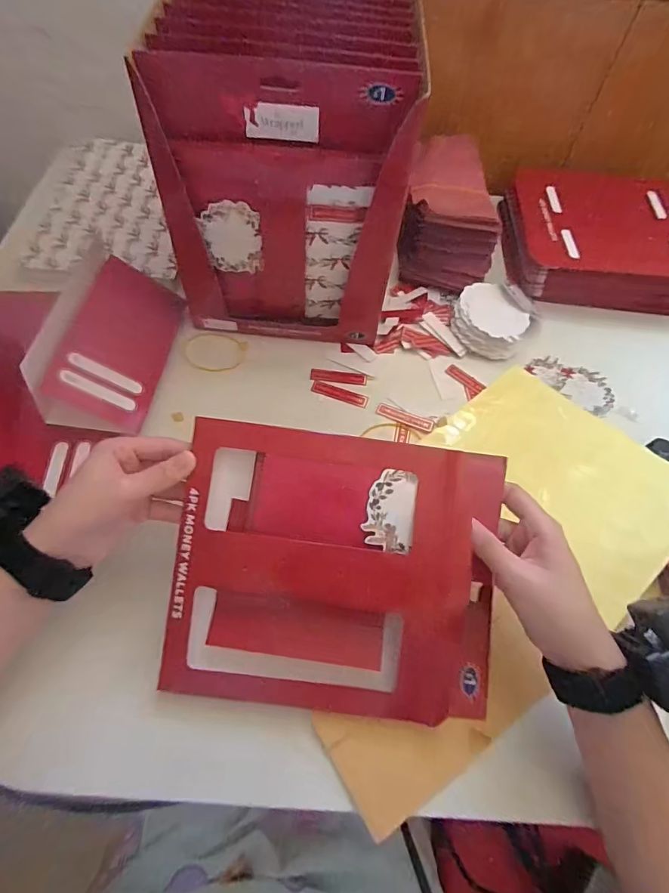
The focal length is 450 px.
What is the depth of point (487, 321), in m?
0.495
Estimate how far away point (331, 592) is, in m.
0.312
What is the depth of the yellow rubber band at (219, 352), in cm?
47.2
